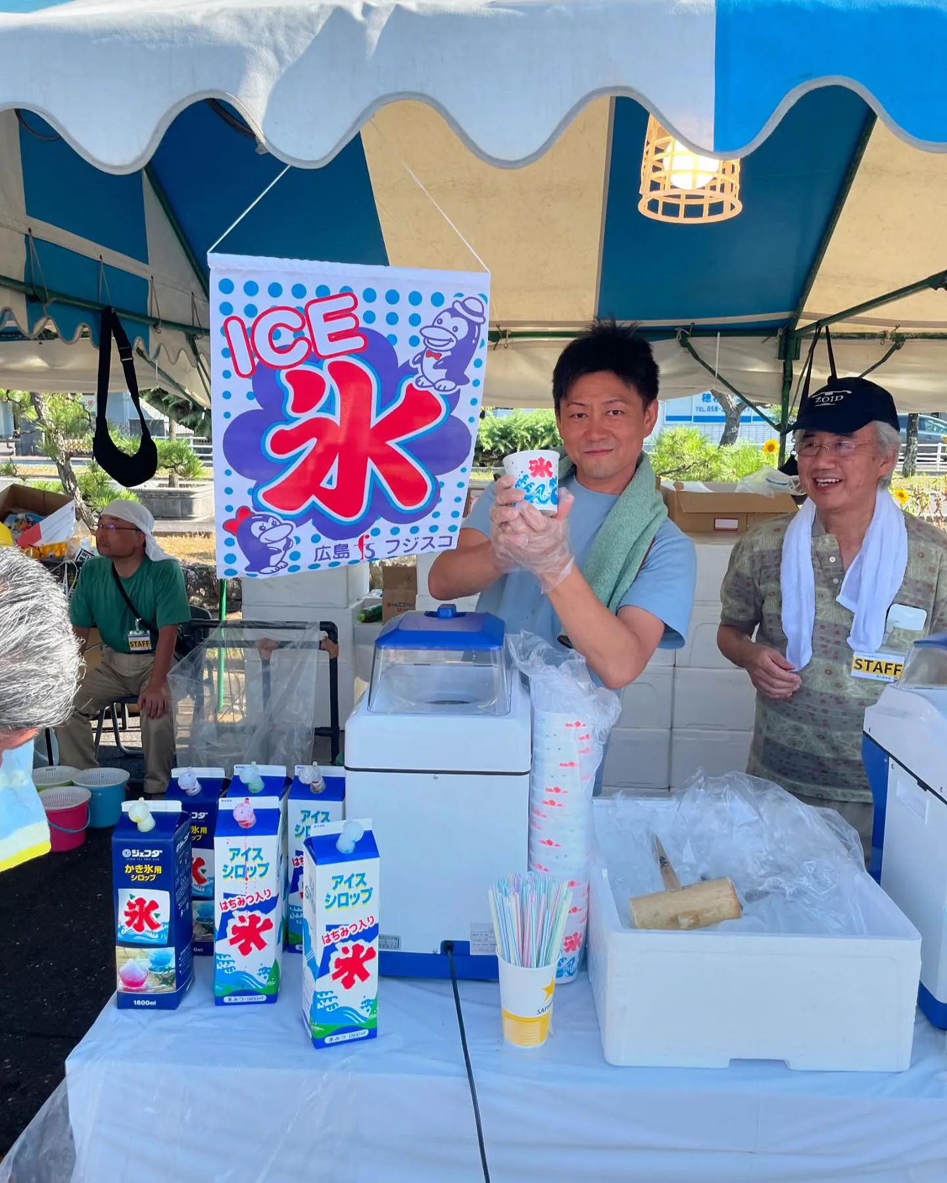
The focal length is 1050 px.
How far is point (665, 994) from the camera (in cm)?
123.9
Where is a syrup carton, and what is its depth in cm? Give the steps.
Position in the image: (341, 932)
Edges: (339, 1041), (341, 821)
Span in the image = √((341 - 339)² + (1041 - 821)²) = 220 px
Physical span ≈ 26.0 cm
Depth = focal length × physical span / span in the image = 1050 × 26.0 / 220 = 124.1 cm
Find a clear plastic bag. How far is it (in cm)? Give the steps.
Position in the image: (565, 775)
Edges: (550, 645), (572, 978)
Span in the image = √((572 - 550)² + (978 - 645)²) = 334 px
Physical span ≈ 43.5 cm
Depth = focal length × physical span / span in the image = 1050 × 43.5 / 334 = 136.8 cm
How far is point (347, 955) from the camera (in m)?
1.239
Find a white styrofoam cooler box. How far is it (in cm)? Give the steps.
Position in the image: (752, 990)
Edges: (588, 976), (915, 1002)
Span in the image = √((915 - 588)² + (1002 - 976)²) = 328 px
Physical span ≈ 38.7 cm
Depth = focal length × physical span / span in the image = 1050 × 38.7 / 328 = 123.9 cm
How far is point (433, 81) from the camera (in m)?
1.371
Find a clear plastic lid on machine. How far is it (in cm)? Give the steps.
Position in the image: (440, 665)
Edges: (372, 670), (508, 662)
Span in the image = √((508 - 372)² + (670 - 662)²) = 136 px
Physical span ≈ 19.9 cm
Depth = focal length × physical span / span in the image = 1050 × 19.9 / 136 = 153.6 cm
